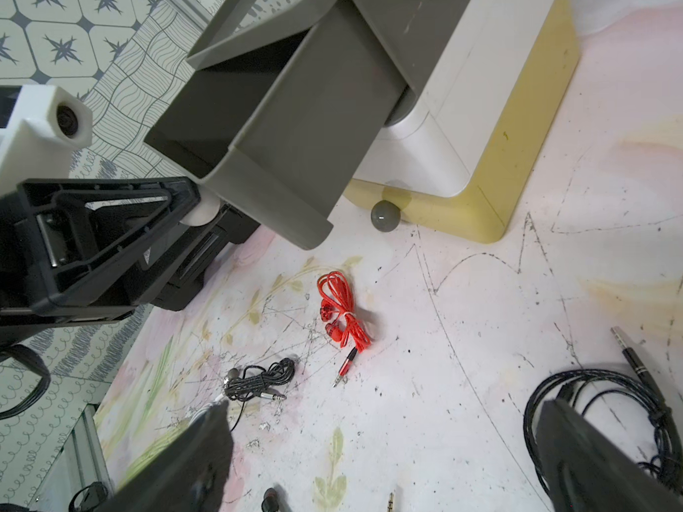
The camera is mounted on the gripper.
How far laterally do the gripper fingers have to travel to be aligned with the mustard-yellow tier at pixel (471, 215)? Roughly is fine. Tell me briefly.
Roughly 6cm right for the mustard-yellow tier at pixel (471, 215).
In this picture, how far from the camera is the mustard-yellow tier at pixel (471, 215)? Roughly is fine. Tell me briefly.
The camera is 25cm from the mustard-yellow tier at pixel (471, 215).
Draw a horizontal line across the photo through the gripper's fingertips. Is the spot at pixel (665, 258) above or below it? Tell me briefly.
In the photo, the spot at pixel (665, 258) is above the gripper's fingertips.
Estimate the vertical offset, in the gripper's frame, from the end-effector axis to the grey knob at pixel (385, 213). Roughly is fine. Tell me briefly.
It's 4cm down in the gripper's frame.
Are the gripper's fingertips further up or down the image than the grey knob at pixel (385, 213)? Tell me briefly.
In the image, the gripper's fingertips appear further down.
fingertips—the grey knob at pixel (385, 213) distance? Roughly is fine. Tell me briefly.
22cm in a straight line.
